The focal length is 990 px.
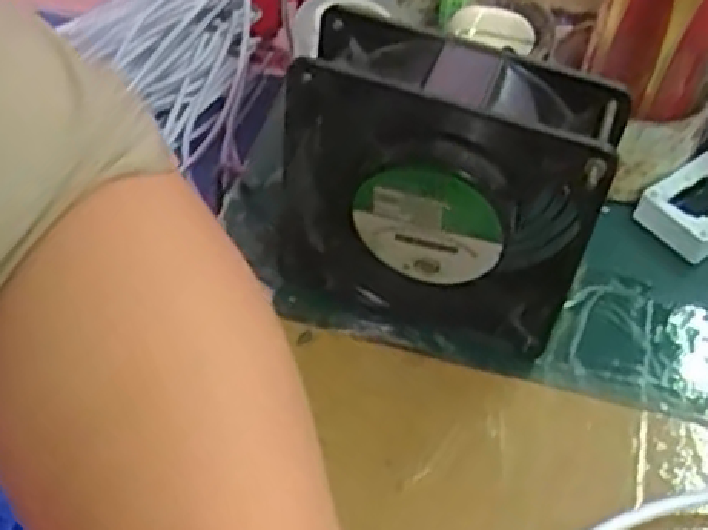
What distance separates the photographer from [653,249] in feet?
1.520

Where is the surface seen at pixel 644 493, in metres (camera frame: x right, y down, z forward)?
(0.111, 0.088, 0.373)

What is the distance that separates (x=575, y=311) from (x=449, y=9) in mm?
171

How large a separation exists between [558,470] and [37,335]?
0.661 feet

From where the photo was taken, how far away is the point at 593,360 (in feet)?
1.382

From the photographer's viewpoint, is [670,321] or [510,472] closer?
[510,472]

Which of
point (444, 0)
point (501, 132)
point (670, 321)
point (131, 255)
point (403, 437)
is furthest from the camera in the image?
point (444, 0)

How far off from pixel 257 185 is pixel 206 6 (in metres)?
0.498

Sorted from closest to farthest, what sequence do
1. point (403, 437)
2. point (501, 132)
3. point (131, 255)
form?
point (131, 255), point (501, 132), point (403, 437)

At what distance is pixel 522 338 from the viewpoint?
0.410m

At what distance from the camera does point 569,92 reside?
0.356 m

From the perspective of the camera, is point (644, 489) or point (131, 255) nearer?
point (131, 255)

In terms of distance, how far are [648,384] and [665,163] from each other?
0.365 feet

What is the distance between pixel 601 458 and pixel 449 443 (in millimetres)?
60

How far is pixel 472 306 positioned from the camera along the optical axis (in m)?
0.406

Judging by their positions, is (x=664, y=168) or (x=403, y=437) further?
(x=664, y=168)

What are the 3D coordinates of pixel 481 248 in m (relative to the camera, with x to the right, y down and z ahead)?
(0.049, -0.006, 0.375)

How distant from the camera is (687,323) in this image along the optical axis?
0.434 metres

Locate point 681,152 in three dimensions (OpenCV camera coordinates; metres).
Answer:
(0.154, -0.053, 0.462)

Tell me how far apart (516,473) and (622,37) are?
0.203 metres

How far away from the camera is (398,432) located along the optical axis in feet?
1.263

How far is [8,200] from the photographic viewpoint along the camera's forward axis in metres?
0.264

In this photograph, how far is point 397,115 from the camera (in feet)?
1.186
